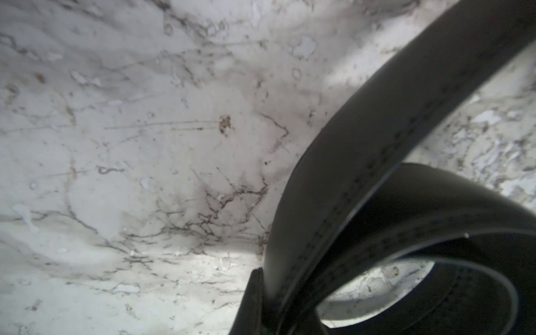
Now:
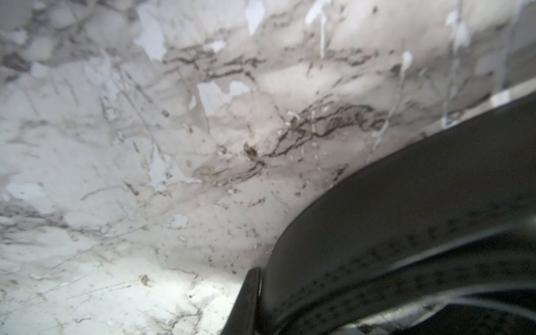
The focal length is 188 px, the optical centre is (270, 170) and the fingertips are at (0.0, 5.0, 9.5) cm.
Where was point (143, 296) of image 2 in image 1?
[211, 150]
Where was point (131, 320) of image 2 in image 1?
[177, 185]
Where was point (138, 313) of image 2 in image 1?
[190, 174]
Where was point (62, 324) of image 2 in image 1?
[77, 171]
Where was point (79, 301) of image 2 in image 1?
[123, 136]
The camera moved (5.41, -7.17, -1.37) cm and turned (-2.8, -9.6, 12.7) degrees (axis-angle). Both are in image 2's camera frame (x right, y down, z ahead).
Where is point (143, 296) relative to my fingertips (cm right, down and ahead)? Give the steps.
In image 1: (211, 150)
Lens distortion: small
Without the rotation = (211, 150) rotated by (2.8, 9.6, -12.7) degrees = (240, 151)
Shift in y = 151 − 296 = -145 px
Pixels from centre = 151 − 170 = -19 px
Depth = (focal length × move down − pixels from centre × move ahead) ÷ shift = (188 × (-7.17) − (-19) × (-1.37)) ÷ (-145) = (-1347.96 − 26.03) ÷ (-145) = -1373.99 ÷ (-145) = 9.5 cm
Right of the camera ≈ -6.4 cm
Down from the camera ≈ 6.0 cm
Offset = (right, down, depth) − fingertips = (-6.4, 6.0, 9.5) − (0.0, 5.0, 9.5) = (-6.4, 1.0, 0.0) cm
Would closing now pinch that exact spot? no
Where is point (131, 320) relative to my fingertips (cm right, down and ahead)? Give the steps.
In image 1: (177, 185)
Lens distortion: small
Without the rotation = (177, 185) rotated by (2.8, 9.6, -12.7) degrees = (218, 191)
Shift in y = 191 − 320 = -129 px
Pixels from centre = 191 − 170 = 21 px
Depth = (focal length × move down − pixels from centre × move ahead) ÷ shift = (188 × (-7.17) − 21 × (-1.37)) ÷ (-129) = (-1347.96 − (-28.77)) ÷ (-129) = -1319.19 ÷ (-129) = 10.2 cm
Right of the camera ≈ -7.6 cm
Down from the camera ≈ 7.6 cm
Offset = (right, down, depth) − fingertips = (-7.6, 7.6, 10.2) − (0.0, 5.0, 9.5) = (-7.6, 2.6, 0.7) cm
Would closing now pinch that exact spot? no
